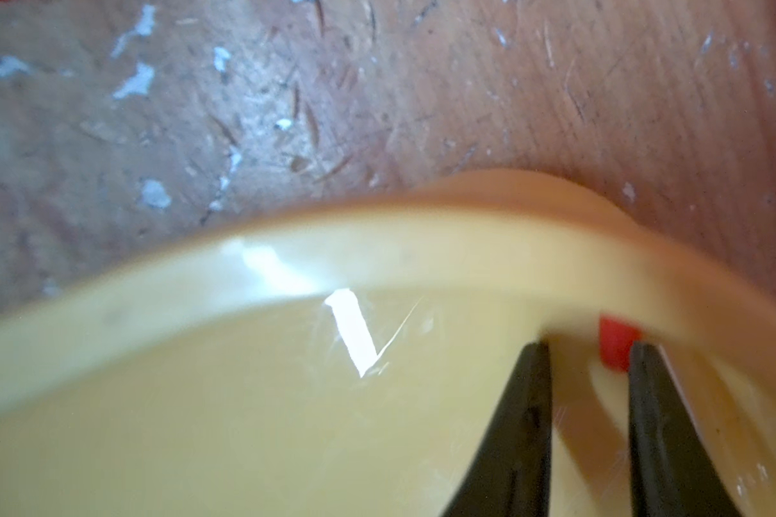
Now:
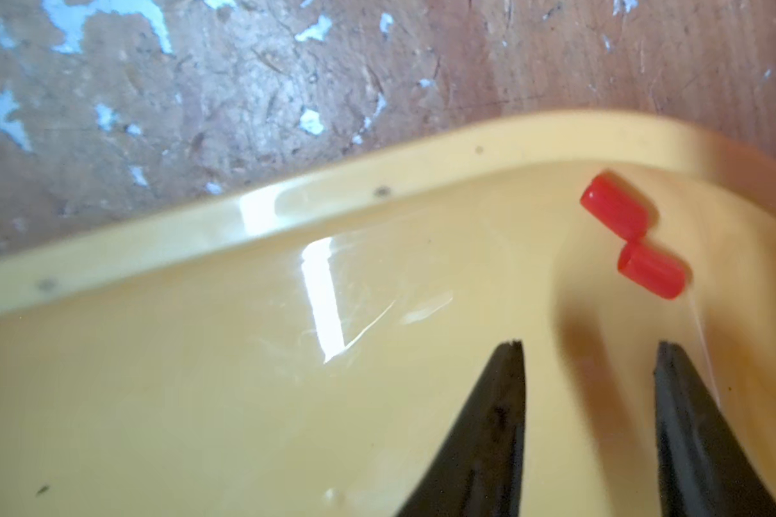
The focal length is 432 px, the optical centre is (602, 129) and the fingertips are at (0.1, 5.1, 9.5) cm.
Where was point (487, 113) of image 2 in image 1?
[368, 147]
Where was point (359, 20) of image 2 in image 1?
[187, 61]
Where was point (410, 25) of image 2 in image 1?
[252, 57]
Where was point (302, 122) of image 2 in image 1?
[145, 195]
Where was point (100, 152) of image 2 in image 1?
out of view
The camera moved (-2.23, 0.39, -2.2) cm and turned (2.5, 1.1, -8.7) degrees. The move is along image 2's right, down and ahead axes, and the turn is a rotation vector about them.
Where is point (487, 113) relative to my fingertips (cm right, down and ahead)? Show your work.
Match in image 1: (368, 147)
Lens distortion: small
With the camera's turn undone = (368, 147) rotated by (-2.5, -1.1, 8.7) degrees = (355, 129)
Shift in x = 355 - 487 = -132 px
Pixels from centre = 355 - 602 = -247 px
Depth = (focal length * move right - pixels from centre * move ahead) / shift = (432 * (-2.23) - (-247) * (-2.2)) / (-132) = (-963.36 - 543.4) / (-132) = -1506.76 / (-132) = 11.4 cm
Right of the camera = (x - centre x) * depth / focal length = (487 - 602) * 11.4 / 432 = -3.0 cm
Down from the camera = (y - centre y) * depth / focal length = (113 - 129) * 11.4 / 432 = -0.4 cm
Offset = (right, down, depth) - fingertips = (-3.0, -0.4, 11.4) - (0.1, 5.1, 9.5) = (-3.1, -5.5, 1.9) cm
Between the fingers? no
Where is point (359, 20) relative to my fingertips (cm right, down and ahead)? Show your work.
Match in image 1: (187, 61)
Lens distortion: small
With the camera's turn undone = (187, 61) rotated by (-2.5, -1.1, 8.7) degrees = (189, 16)
Shift in x = 189 - 359 = -170 px
Pixels from centre = 189 - 602 = -413 px
Depth = (focal length * move right - pixels from centre * move ahead) / shift = (432 * (-2.23) - (-413) * (-2.2)) / (-170) = (-963.36 - 908.6) / (-170) = -1871.96 / (-170) = 11.0 cm
Right of the camera ~ -6.2 cm
Down from the camera ~ -2.6 cm
Offset = (right, down, depth) - fingertips = (-6.2, -2.6, 11.0) - (0.1, 5.1, 9.5) = (-6.3, -7.7, 1.5) cm
Between the fingers? no
